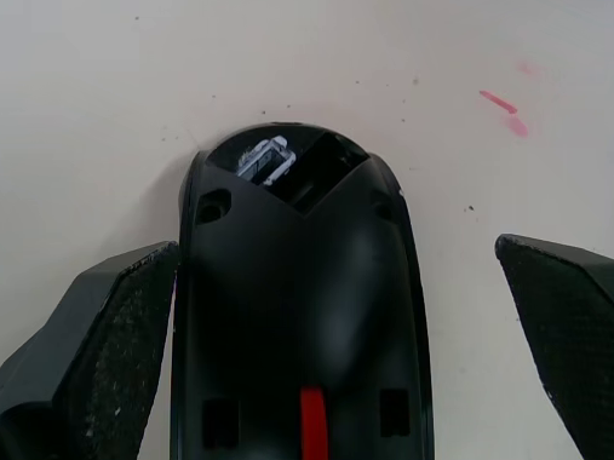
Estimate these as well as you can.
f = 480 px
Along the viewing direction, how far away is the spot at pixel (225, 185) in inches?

4.4 in

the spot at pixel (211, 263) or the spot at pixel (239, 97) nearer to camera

The spot at pixel (211, 263)

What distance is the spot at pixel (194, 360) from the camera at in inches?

3.9 in

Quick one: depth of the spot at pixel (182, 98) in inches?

6.0 in

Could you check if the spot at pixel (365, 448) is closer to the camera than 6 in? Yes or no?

Yes

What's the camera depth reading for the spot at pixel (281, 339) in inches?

4.0 in

